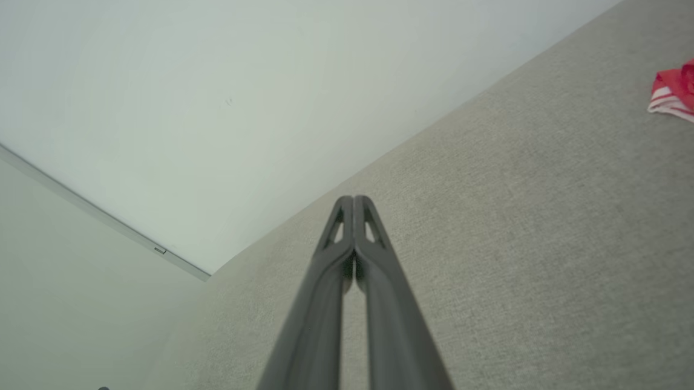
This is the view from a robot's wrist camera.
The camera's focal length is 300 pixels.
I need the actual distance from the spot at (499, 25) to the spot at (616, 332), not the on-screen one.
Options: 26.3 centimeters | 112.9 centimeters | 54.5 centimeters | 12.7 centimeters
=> 54.5 centimeters
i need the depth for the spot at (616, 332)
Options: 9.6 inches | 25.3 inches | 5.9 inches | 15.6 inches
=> 5.9 inches
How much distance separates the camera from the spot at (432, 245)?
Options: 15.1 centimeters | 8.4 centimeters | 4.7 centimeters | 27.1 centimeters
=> 27.1 centimeters
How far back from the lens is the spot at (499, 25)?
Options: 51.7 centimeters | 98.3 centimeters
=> 51.7 centimeters
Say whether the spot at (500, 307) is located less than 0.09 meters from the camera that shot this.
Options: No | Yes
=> No
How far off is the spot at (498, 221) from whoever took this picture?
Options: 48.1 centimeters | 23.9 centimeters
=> 23.9 centimeters
